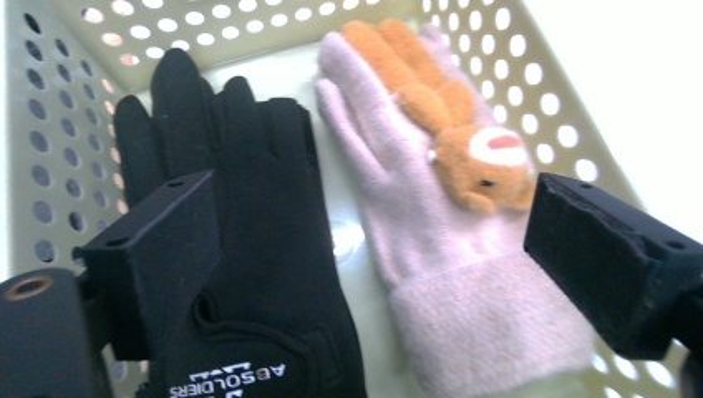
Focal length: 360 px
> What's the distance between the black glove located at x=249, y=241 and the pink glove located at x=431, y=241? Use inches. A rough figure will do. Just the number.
3
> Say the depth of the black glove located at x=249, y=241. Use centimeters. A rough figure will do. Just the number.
17
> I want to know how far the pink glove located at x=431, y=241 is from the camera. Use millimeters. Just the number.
156
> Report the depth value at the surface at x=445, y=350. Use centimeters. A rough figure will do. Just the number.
15
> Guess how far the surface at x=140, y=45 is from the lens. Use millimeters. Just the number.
198
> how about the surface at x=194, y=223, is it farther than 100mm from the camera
nope
